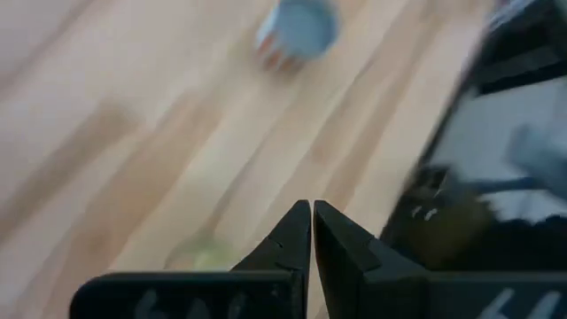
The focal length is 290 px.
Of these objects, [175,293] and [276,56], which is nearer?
[175,293]

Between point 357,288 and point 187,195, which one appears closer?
point 357,288

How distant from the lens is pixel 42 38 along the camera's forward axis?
22.8 centimetres

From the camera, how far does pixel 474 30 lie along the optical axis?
45.2cm

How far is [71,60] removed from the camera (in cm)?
23.5

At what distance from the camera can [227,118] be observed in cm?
28.8

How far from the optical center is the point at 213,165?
0.927 ft

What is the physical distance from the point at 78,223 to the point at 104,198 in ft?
0.092

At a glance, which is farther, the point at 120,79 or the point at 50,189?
the point at 120,79

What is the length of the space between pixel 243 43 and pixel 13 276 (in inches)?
10.95

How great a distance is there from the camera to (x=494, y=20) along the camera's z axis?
470 mm

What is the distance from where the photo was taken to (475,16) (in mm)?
453

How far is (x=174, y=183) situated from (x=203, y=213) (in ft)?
0.127

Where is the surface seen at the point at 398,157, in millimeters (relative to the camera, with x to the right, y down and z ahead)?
(149, -7, 381)

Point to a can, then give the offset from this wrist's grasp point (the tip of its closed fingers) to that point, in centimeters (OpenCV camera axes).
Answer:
[298,32], offset (0.1, -13.9, 15.5)

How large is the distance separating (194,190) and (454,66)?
16.24 inches

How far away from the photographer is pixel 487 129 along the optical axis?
0.464 metres

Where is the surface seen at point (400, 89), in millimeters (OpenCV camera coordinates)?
(154, -98, 384)
